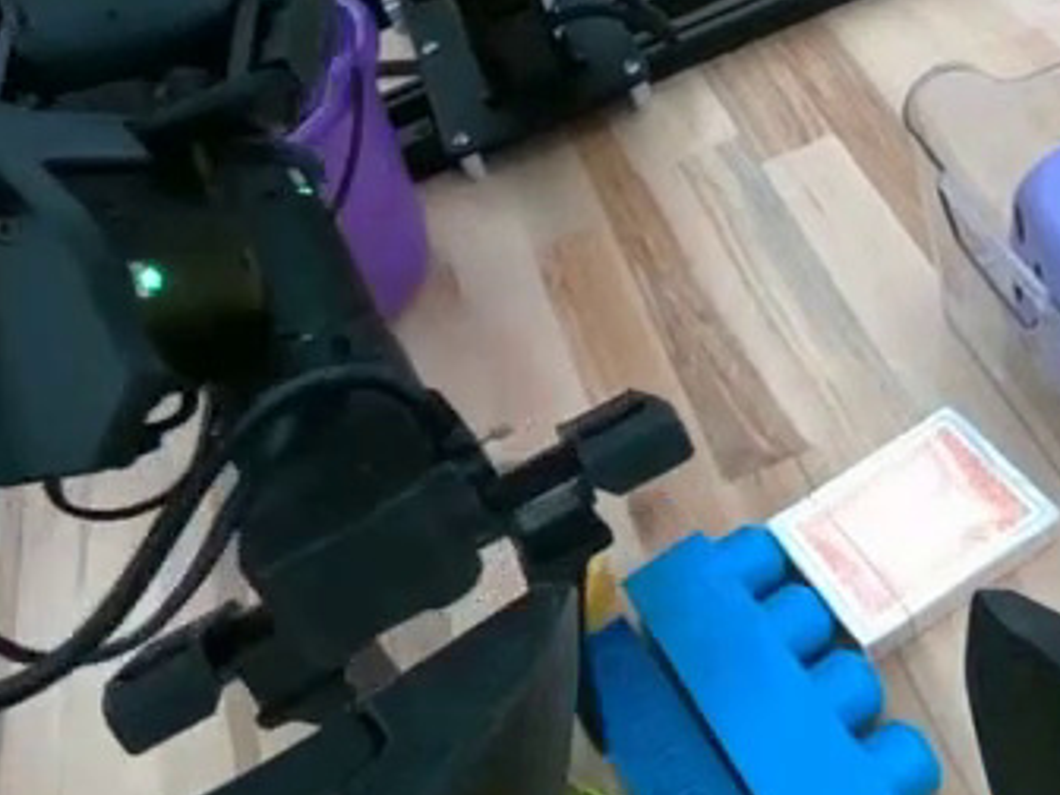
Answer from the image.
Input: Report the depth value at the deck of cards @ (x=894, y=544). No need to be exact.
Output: It's roughly 39 centimeters from the lens.
